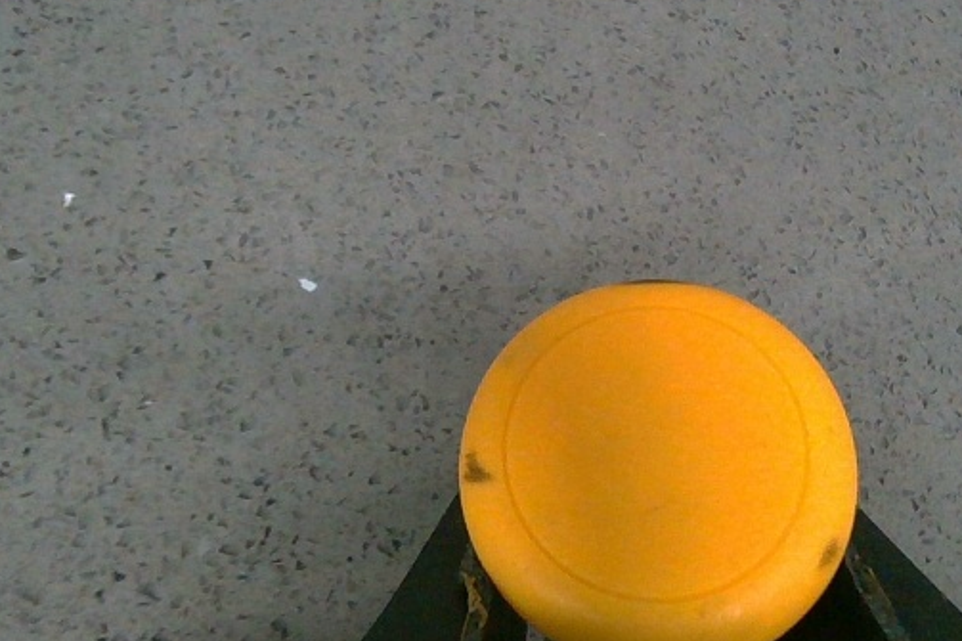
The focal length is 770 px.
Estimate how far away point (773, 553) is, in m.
0.066
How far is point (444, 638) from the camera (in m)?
0.064
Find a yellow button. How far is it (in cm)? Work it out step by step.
Location: (656, 471)
Edge pixels: (459, 478), (857, 478)
Size in pixels = 857 - 459 = 398 px
Physical size: about 3.7 cm
Distance = focal length * physical size / size in pixels = 770 * 3.7 / 398 = 7.2 cm
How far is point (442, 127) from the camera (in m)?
0.192
